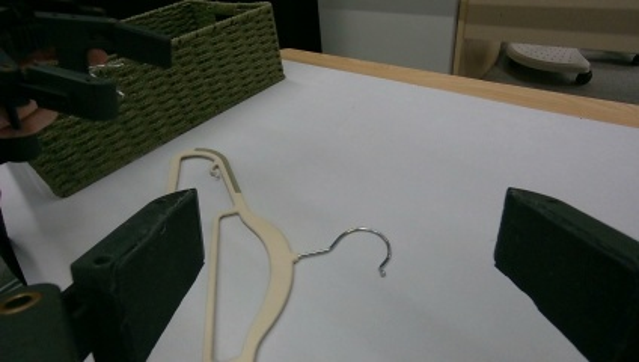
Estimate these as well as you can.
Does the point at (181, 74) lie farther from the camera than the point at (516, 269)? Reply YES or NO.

YES

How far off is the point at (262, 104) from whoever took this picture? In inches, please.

20 inches

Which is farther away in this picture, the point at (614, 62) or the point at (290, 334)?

The point at (614, 62)

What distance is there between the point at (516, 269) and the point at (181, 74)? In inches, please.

18 inches

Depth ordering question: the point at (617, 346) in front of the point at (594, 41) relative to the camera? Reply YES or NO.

YES

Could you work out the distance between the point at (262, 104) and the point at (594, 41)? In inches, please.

50 inches

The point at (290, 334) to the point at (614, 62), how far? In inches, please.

87 inches

